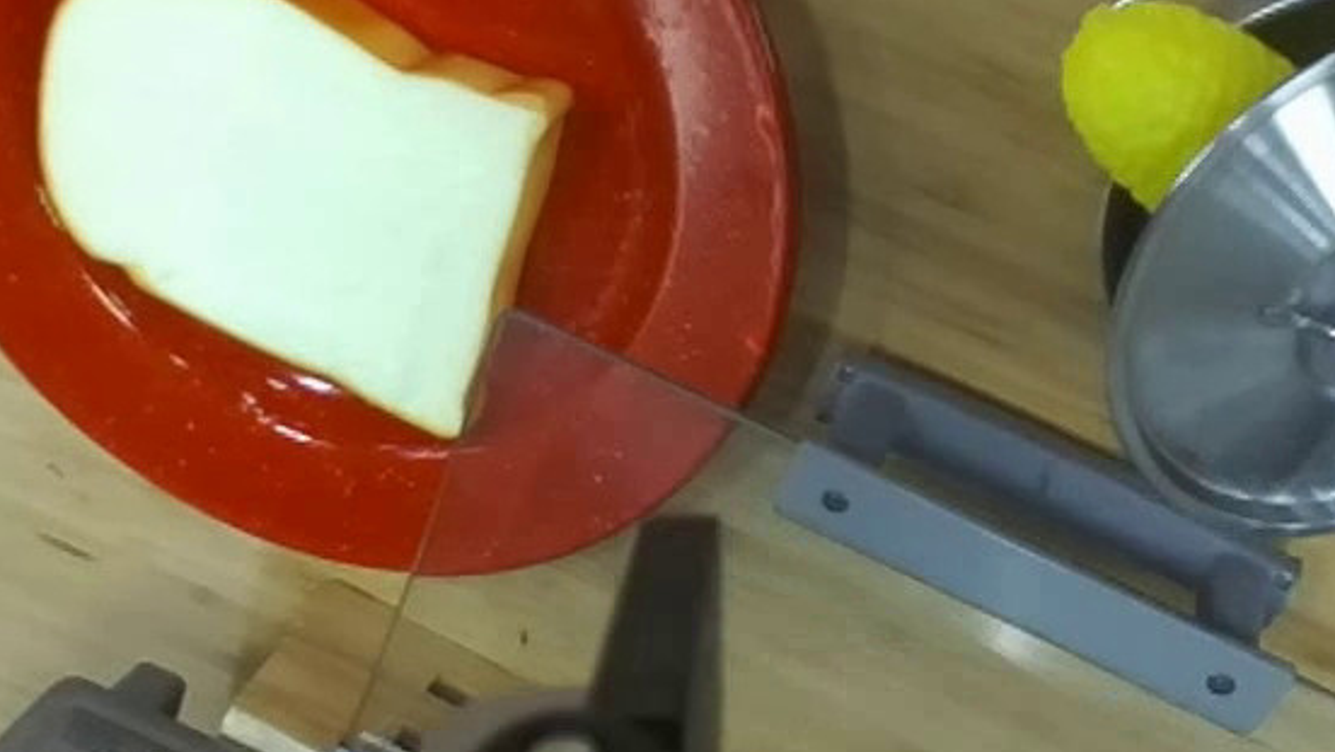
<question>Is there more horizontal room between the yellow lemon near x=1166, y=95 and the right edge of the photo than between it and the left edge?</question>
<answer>no</answer>
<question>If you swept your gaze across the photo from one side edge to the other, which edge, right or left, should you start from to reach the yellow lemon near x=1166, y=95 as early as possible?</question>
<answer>right</answer>
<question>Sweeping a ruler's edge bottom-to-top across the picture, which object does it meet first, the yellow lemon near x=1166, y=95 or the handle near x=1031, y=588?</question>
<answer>the handle</answer>
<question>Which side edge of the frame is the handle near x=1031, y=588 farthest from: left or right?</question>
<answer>left</answer>
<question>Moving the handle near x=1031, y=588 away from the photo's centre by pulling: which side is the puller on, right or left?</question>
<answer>right</answer>
